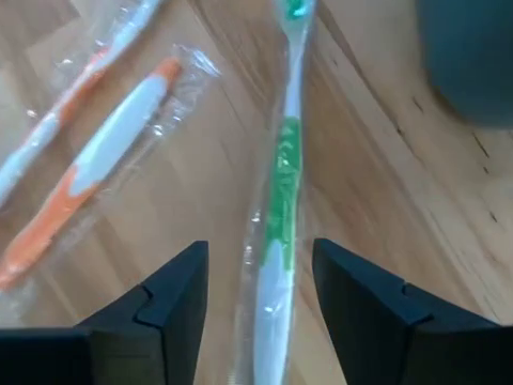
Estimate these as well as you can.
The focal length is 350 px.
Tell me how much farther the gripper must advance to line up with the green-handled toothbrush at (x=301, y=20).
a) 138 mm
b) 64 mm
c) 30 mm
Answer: b
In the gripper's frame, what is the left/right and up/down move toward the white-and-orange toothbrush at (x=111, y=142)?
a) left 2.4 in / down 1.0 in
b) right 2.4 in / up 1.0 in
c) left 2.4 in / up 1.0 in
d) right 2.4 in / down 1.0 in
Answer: c
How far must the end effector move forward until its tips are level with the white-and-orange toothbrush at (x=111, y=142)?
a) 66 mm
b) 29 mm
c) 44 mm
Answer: c
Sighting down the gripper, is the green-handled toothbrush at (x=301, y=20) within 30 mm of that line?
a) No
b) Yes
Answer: a
